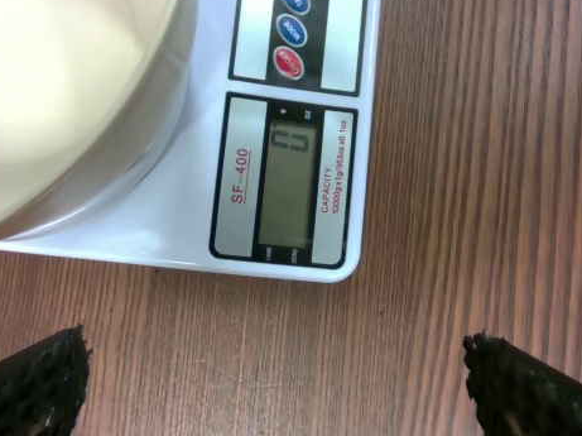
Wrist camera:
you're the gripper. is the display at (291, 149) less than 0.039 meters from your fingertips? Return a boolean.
false

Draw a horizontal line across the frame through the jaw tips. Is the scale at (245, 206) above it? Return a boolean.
true

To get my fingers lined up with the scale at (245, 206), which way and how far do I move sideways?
left by 0.016 meters

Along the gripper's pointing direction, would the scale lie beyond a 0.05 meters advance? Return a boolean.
true

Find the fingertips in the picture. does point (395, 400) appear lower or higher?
lower

